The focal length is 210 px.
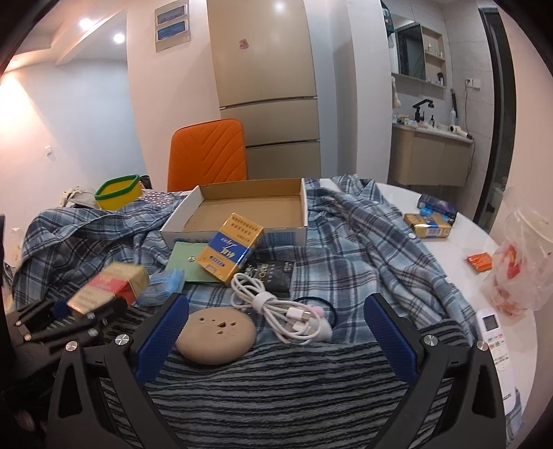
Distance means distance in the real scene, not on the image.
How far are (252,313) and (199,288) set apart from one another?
8.6 centimetres

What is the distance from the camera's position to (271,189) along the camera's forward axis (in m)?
0.451

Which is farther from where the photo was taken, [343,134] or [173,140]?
[343,134]

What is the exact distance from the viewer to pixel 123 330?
0.158 m

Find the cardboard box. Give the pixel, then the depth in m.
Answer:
[253, 208], 0.424 m

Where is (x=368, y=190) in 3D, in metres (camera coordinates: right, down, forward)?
(0.199, -0.092, 0.421)

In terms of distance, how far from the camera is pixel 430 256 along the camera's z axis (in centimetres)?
25.1

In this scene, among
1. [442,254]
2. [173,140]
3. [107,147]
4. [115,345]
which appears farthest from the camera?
[107,147]

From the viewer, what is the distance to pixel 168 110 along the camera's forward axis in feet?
4.415

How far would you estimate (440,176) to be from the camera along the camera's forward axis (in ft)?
3.928

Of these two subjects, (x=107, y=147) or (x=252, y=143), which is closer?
(x=252, y=143)

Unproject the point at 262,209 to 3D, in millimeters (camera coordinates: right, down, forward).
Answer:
(-28, -47, 421)

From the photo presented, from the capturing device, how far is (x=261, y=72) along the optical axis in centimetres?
85.1

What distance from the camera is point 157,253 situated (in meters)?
0.304

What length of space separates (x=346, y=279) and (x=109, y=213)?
0.475m

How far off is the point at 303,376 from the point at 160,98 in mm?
1918

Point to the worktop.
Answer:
(459,248)

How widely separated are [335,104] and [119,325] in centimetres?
175.2

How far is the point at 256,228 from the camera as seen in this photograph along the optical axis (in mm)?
273
